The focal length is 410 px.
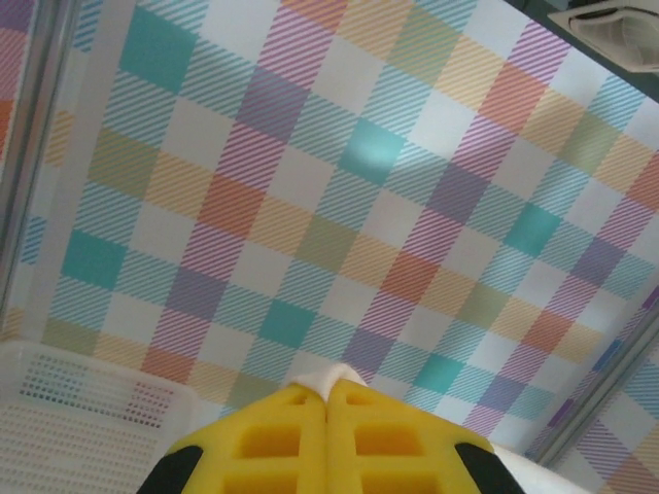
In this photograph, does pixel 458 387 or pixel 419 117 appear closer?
pixel 419 117

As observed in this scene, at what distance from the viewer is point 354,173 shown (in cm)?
67.5

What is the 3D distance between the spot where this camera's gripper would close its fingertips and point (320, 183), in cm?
59.8

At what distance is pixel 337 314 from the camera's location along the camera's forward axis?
0.771m

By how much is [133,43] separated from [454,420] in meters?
0.953

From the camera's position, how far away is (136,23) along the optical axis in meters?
0.558

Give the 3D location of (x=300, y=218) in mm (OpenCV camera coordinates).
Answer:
(-40, -51, 692)

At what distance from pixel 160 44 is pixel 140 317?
451mm

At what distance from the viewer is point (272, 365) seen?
79.5 centimetres

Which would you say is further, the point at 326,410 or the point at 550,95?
the point at 550,95

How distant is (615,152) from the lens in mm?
720

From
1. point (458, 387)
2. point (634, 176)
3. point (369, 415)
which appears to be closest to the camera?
point (369, 415)

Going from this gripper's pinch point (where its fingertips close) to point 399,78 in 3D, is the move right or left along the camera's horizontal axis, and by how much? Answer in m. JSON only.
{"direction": "right", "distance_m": 0.117}

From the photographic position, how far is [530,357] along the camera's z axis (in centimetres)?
87.6

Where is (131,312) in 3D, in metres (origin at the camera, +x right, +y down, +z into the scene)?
(-0.342, 0.114, 0.716)

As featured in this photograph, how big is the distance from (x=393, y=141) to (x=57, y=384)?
73.4cm

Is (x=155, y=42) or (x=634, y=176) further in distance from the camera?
(x=634, y=176)

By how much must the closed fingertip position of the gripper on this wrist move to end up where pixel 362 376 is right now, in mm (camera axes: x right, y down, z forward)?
(80, 228, 740)

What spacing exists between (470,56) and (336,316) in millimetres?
499

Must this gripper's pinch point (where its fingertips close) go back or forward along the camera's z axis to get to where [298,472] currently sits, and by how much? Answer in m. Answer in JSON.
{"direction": "back", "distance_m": 0.033}

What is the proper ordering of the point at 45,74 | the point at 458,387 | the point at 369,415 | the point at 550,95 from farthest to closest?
the point at 458,387, the point at 550,95, the point at 45,74, the point at 369,415

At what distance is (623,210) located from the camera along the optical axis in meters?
0.767

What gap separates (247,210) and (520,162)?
1.575 feet

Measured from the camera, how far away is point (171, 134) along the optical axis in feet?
2.025

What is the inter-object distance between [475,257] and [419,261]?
0.358 ft

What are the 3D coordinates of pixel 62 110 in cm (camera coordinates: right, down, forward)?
(-38.3, -20.2, 58.6)

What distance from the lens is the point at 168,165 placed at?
63.3cm
